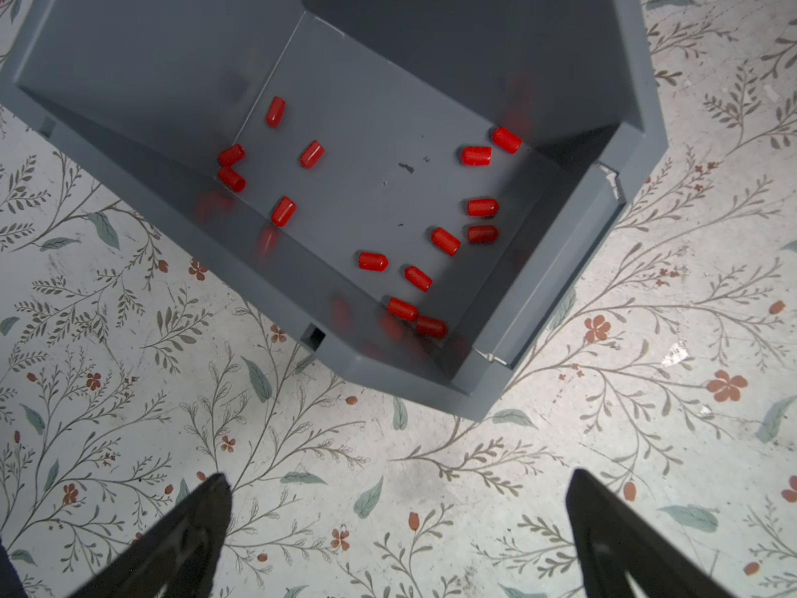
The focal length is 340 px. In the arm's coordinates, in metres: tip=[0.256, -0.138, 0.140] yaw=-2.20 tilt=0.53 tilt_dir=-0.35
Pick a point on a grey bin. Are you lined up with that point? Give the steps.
Grey bin: pixel (147, 63)
Going straight down, the gripper lands at: (424, 388)
Gap right in the image ≈ -0.133 m
Gap up in the image ≈ 0.166 m
Image right, in the arm's axes = (cos(yaw), sin(yaw)) = (cos(-2.20), sin(-2.20)) = (-0.589, -0.808)
Image up, in the arm's axes = (-sin(yaw), cos(yaw)) = (0.808, -0.589)
Move = gap right × image right + gap up × image up = -0.133 × (-0.589, -0.808) + 0.166 × (0.808, -0.589) = (0.212, 0.010) m
New position = tip + move = (0.256, -0.138) + (0.212, 0.010) = (0.468, -0.128) m
Distance to move = √(0.212² + 0.010²) = 0.212 m
Lined up (within 0.02 m)? 0.212 ≥ 0.02, so no
